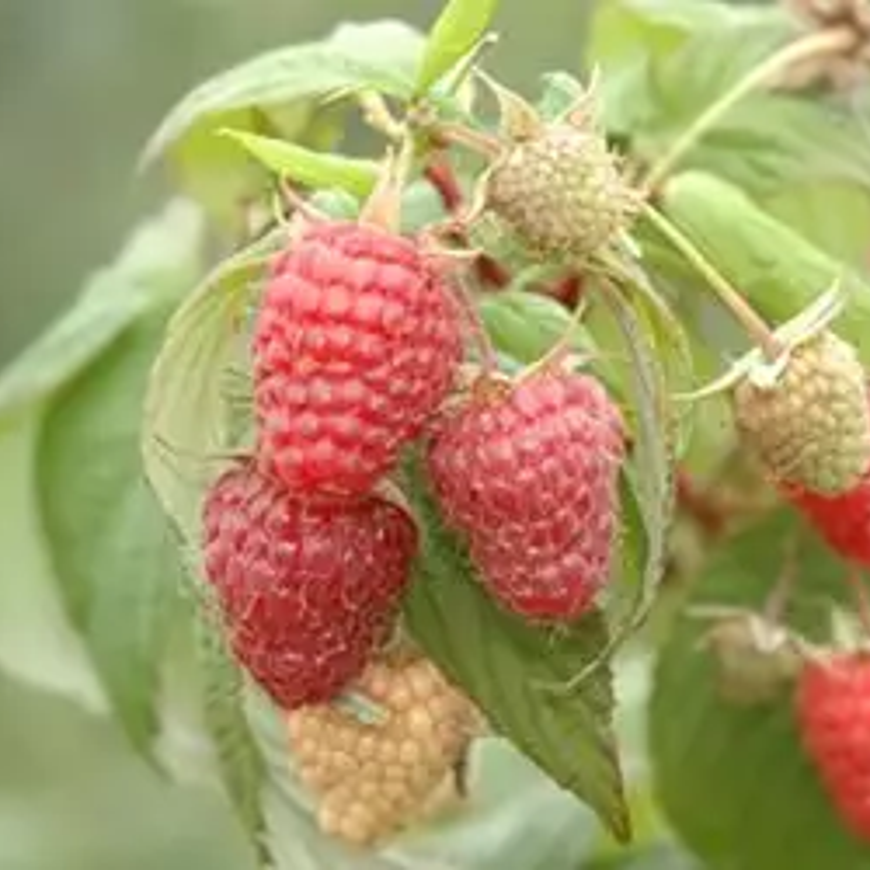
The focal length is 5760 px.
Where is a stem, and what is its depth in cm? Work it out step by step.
Position in the image: (742, 92)
Opposite edges: (642, 182), (850, 33)
Size in pixels = √((850 − 642)² + (182 − 33)²) = 256 px
Real size ≈ 2.7 cm
Depth = focal length × real size / size in pixels = 5760 × 2.7 / 256 = 60.8 cm
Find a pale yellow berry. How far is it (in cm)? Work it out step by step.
Position in the image: (384, 749)
Opposite edges: (318, 816), (450, 683)
Size in pixels = √((450 − 318)² + (816 − 683)²) = 187 px
Real size ≈ 1.8 cm
Depth = focal length × real size / size in pixels = 5760 × 1.8 / 187 = 55.4 cm
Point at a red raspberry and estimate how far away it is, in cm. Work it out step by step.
Position in the image: (349, 356)
Opposite edges: (321, 492), (374, 227)
Size in pixels = √((374 − 321)² + (492 − 227)²) = 270 px
Real size ≈ 2.3 cm
Depth = focal length × real size / size in pixels = 5760 × 2.3 / 270 = 49.1 cm
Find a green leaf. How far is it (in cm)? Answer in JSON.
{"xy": [12, 464], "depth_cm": 67.4}
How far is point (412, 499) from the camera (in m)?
0.506
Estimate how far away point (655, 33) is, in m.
0.611
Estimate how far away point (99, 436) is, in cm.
60.9
